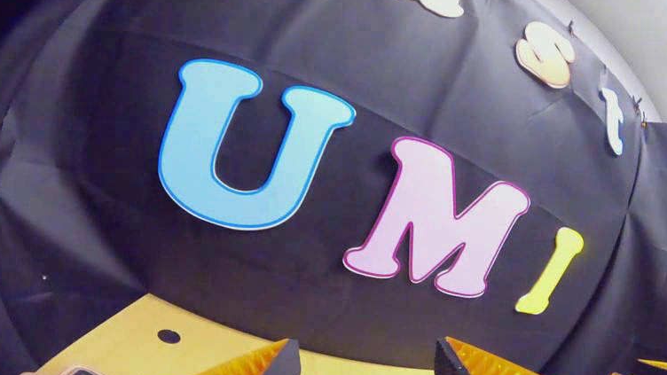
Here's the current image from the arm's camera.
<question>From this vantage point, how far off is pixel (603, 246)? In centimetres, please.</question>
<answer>approximately 56.0 cm</answer>
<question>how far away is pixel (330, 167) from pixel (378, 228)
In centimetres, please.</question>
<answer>approximately 15.8 cm</answer>
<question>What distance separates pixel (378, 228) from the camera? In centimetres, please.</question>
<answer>approximately 52.3 cm</answer>
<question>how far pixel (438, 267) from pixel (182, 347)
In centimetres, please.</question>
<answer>approximately 60.1 cm</answer>
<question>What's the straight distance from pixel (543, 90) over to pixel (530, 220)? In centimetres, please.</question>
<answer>approximately 39.1 cm</answer>
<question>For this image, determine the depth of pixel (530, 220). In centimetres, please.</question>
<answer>approximately 54.9 cm</answer>
